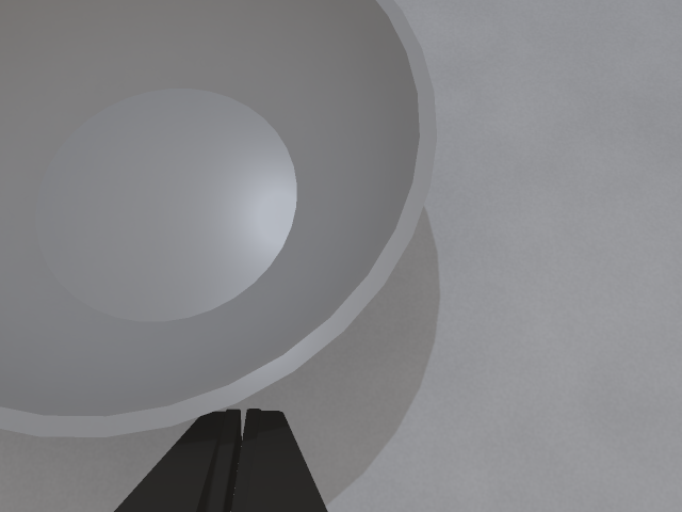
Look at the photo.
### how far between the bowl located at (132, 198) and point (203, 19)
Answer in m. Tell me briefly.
The 3D distance between the bowl located at (132, 198) and point (203, 19) comes to 0.045 m.

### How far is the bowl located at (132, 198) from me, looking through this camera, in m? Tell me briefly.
The estimated depth of the bowl located at (132, 198) from the camera is 0.139 m.

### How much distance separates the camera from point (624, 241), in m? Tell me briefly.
Point (624, 241) is at a depth of 0.139 m.

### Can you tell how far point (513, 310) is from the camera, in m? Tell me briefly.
Point (513, 310) sits 0.133 m from the camera.

